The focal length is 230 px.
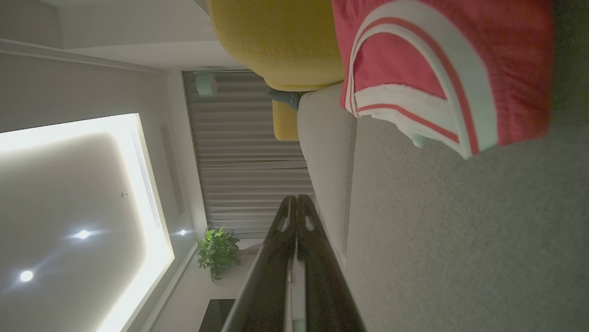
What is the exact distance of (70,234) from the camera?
2.00m

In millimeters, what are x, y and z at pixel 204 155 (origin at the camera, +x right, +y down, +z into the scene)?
(-1527, -499, 3832)

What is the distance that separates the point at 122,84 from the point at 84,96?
56.7cm

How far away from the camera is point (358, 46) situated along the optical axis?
168 millimetres

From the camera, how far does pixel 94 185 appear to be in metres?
2.26

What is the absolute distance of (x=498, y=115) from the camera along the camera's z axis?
3.72 inches

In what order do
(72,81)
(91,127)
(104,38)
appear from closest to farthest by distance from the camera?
1. (104,38)
2. (72,81)
3. (91,127)

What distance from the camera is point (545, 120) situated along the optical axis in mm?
86

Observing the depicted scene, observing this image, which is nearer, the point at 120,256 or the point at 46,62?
the point at 46,62

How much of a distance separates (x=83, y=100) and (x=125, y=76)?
2.297ft

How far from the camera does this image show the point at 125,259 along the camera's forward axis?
271.2 centimetres

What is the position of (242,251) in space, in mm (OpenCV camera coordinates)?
(-865, 1088, 3727)

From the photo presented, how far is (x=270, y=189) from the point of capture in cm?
407.6

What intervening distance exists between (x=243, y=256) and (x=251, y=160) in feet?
5.52

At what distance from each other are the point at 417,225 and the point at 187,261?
435.0 cm

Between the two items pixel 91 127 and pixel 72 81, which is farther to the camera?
pixel 91 127

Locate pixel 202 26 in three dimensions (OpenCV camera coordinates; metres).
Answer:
(-0.647, -1.107, 1.556)

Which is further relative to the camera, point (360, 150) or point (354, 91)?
point (360, 150)

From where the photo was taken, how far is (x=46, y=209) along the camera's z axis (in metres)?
1.77

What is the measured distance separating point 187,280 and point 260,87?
10.410 feet

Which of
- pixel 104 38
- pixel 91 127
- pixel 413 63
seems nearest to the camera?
pixel 413 63

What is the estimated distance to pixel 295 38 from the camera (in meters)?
0.46

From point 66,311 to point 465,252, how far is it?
3019 mm
